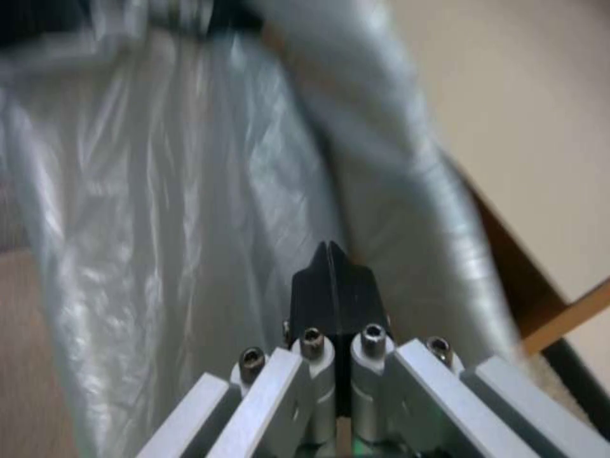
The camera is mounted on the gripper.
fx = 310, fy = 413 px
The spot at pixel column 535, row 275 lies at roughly 304 mm from the camera.
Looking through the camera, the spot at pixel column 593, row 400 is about 597 mm away.
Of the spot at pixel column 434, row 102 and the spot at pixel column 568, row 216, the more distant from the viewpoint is the spot at pixel column 434, row 102.
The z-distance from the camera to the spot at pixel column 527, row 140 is 278 mm.
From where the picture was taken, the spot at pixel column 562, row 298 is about 282 mm away.
